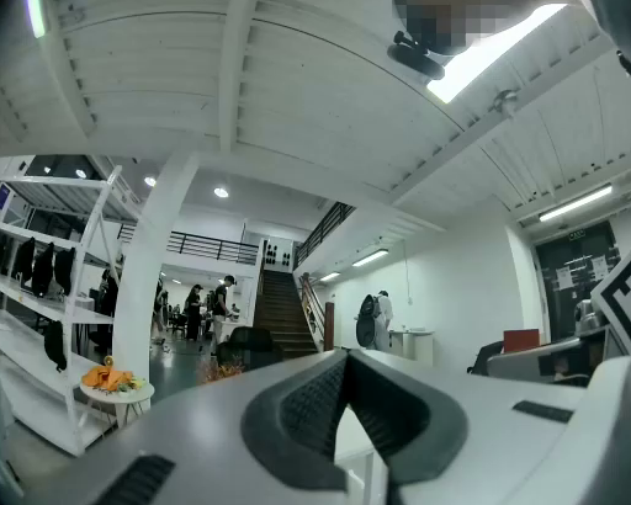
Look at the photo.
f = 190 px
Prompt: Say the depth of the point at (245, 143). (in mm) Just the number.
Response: 1792

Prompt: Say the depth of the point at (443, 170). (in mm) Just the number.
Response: 1561

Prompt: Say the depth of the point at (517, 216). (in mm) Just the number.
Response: 2049

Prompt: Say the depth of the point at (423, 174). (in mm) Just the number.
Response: 1740

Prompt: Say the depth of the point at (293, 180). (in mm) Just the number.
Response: 1944

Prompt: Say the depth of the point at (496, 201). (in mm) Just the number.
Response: 1895

